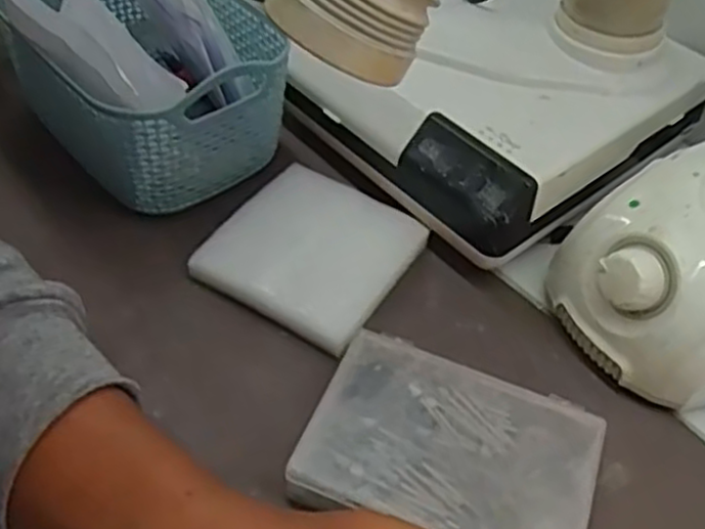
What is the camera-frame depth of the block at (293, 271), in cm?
40.3
